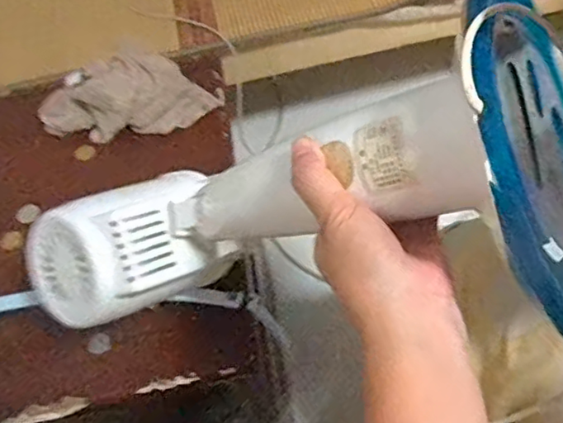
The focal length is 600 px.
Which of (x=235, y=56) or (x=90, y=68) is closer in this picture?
(x=90, y=68)

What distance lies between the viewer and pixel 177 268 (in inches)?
18.08

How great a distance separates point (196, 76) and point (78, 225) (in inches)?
12.71

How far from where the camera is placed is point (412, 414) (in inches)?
10.87

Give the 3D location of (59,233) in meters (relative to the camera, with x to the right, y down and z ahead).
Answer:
(-0.156, 0.014, 0.451)

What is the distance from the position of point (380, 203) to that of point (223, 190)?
0.14 m

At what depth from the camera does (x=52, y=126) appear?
692 millimetres

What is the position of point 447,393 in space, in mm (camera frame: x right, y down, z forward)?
(77, 84, 277)

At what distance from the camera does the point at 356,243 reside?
0.30m

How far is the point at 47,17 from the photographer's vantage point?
1.01 meters

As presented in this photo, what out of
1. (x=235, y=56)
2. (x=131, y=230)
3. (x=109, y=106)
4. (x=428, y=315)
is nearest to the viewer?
(x=428, y=315)

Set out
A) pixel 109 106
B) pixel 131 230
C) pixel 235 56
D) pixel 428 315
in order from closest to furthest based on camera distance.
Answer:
pixel 428 315 < pixel 131 230 < pixel 109 106 < pixel 235 56

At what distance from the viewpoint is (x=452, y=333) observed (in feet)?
0.96

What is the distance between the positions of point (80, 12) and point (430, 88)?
2.780ft

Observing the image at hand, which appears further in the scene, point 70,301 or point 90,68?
point 90,68

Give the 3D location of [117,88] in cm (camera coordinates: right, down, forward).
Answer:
(-17.5, -13.4, 66.2)

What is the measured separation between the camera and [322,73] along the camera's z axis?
4.108 ft

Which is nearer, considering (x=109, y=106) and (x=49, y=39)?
(x=109, y=106)

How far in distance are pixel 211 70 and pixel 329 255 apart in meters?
0.47

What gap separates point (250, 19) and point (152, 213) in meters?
0.57

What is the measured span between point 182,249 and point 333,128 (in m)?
0.18

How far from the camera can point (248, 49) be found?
3.022 feet

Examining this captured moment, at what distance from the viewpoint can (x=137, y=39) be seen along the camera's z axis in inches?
36.86
